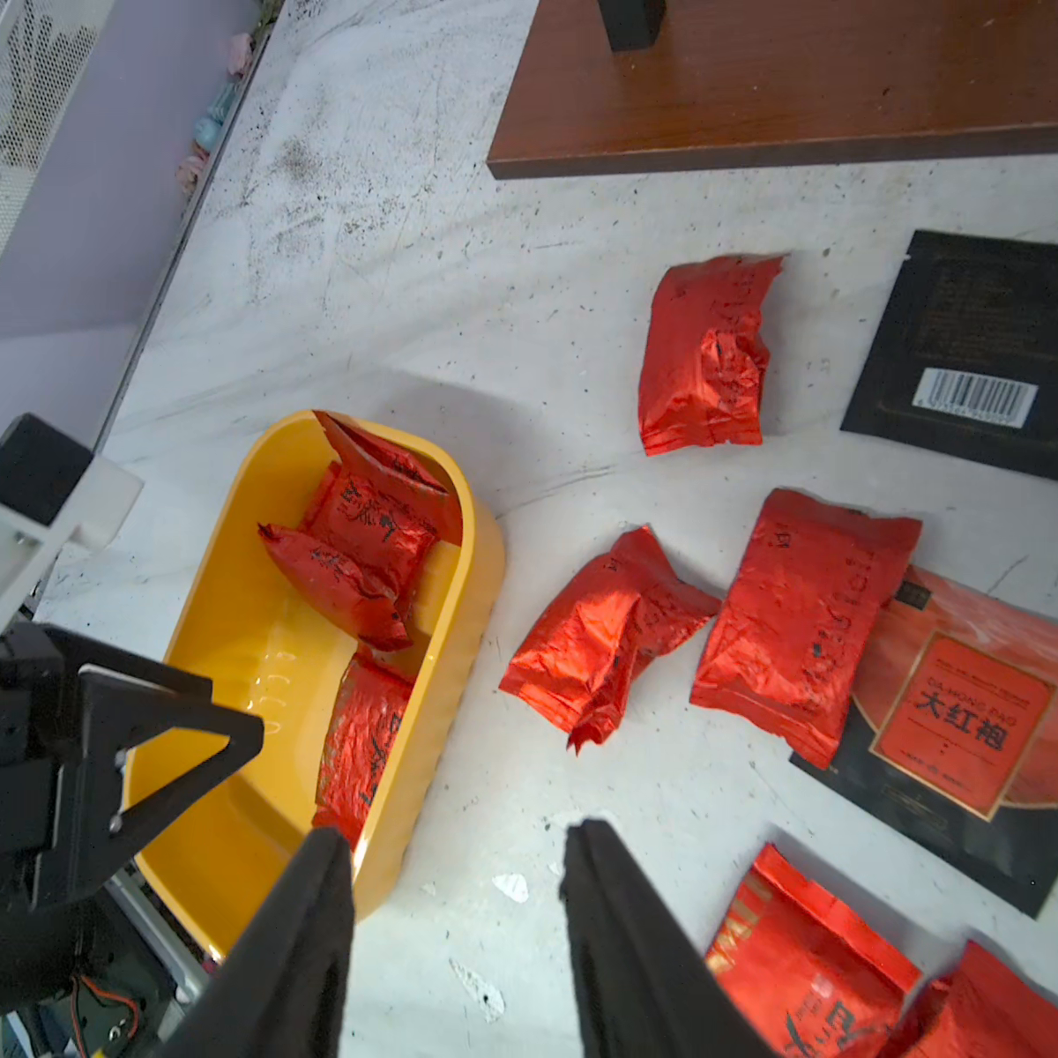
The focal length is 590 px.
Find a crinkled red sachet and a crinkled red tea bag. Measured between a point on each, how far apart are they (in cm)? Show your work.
Crinkled red sachet: at (824, 563), depth ≈ 23.2 cm
Crinkled red tea bag: at (818, 982), depth ≈ 20.9 cm
Offset across the image ≈ 13.7 cm
Depth offset = 23.2 - 20.9 = 2.3 cm
Distance = √(offset across the image² + depth offset²) = √(13.7² + 2.3²) = 13.9 cm
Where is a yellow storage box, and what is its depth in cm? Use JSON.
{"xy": [254, 641], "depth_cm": 37.5}
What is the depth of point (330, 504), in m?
0.359
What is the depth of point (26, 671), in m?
0.211
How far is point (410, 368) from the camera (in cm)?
38.6
